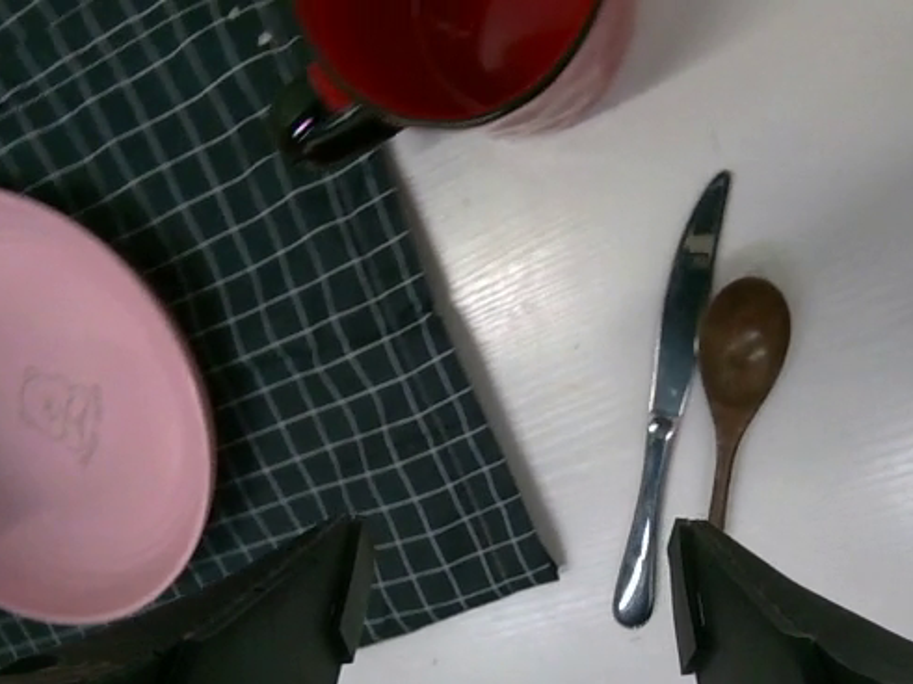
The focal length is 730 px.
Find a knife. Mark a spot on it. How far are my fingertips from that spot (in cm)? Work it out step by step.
Where the fingertips would meet: pixel (517, 534), depth ≈ 14.9 cm
Knife: pixel (688, 289), depth ≈ 27.1 cm
Forward = object depth - fingertip depth = 27.1 - 14.9 = 12.2 cm
Right of the fingertips ≈ 5.9 cm
Down from the fingertips ≈ -7.5 cm
Total distance = √(forward² + right² + down²) = √(12.2² + 5.9² + (-7.5)²) = 15.5 cm
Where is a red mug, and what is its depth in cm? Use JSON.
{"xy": [519, 65], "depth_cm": 25.5}
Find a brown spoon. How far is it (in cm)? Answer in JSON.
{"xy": [746, 320], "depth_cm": 25.4}
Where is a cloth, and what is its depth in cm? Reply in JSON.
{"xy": [110, 110], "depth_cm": 28.9}
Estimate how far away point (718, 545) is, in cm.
12.5
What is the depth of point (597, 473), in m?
0.302
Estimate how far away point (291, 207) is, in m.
0.286
